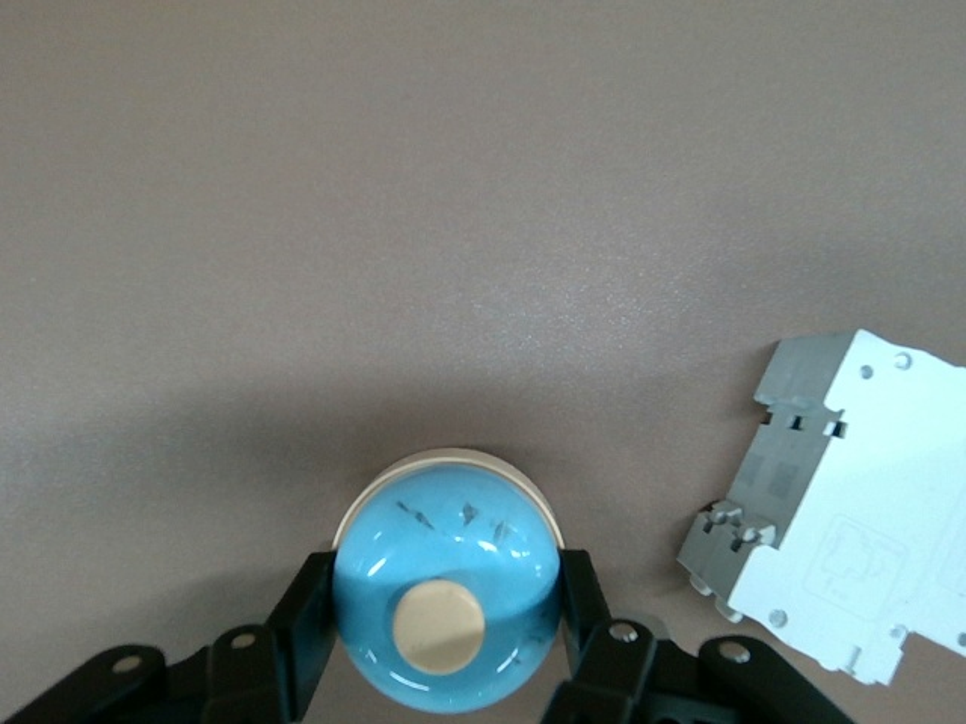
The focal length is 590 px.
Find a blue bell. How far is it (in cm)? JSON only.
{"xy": [447, 607], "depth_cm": 12.6}
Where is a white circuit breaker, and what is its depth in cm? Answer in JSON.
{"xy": [826, 503], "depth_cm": 13.6}
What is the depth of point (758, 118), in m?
0.17
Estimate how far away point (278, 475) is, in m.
0.17
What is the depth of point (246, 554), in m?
0.17
